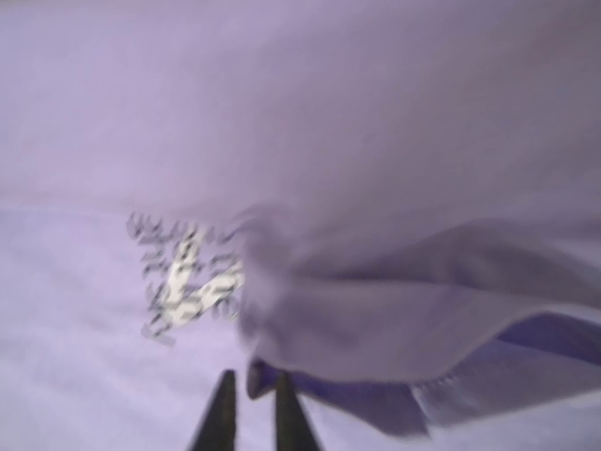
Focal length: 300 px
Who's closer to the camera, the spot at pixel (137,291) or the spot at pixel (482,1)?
spot at pixel (482,1)
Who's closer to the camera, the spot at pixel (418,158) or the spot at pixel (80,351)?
spot at pixel (418,158)
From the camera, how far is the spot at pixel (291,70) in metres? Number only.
0.142
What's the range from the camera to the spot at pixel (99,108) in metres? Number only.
0.147
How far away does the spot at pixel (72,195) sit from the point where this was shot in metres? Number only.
0.156
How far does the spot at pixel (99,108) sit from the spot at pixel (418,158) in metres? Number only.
0.168
